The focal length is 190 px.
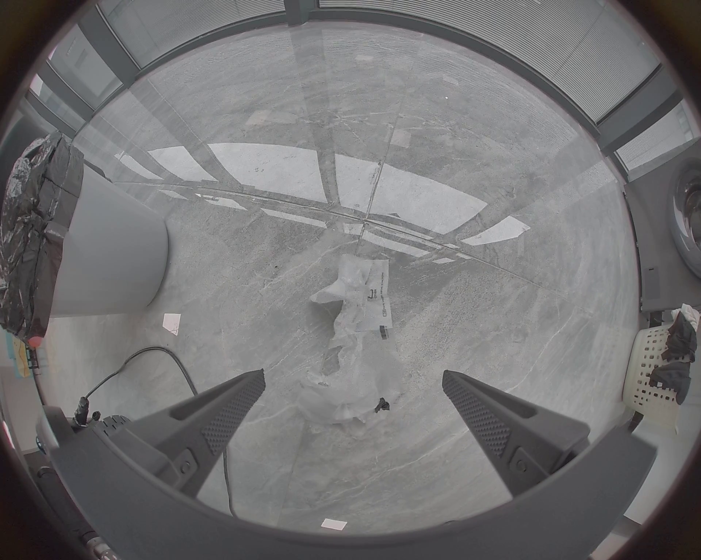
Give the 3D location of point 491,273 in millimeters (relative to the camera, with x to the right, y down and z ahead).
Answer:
(198, -8, 228)

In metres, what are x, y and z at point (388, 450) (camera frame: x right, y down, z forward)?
(0.052, 0.232, 0.201)

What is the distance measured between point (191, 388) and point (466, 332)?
40.1cm

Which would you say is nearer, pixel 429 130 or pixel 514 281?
pixel 514 281

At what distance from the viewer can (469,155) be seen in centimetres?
25.1

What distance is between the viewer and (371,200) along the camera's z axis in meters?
0.239

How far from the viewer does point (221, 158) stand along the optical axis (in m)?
0.250

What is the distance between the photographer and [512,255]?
23.1 cm

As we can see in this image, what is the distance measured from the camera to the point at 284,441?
201mm

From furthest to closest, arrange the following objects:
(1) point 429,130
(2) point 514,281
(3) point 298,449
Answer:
(1) point 429,130 → (2) point 514,281 → (3) point 298,449

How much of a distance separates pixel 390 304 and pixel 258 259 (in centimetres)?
17.7

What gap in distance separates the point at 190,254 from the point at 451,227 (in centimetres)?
38.0

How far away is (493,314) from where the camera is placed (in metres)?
0.221

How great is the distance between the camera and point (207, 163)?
0.820 feet

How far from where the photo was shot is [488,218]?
0.237 metres

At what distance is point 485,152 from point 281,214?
36.3 cm

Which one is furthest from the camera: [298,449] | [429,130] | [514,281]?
[429,130]

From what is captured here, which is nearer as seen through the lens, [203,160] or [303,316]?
[303,316]

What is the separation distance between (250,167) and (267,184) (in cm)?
5.1

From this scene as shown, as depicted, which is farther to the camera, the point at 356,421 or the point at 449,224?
the point at 449,224

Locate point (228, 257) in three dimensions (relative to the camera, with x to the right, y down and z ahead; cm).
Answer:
(-16.7, -3.0, 23.0)

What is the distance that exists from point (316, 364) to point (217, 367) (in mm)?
143

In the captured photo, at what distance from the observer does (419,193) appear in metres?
0.241
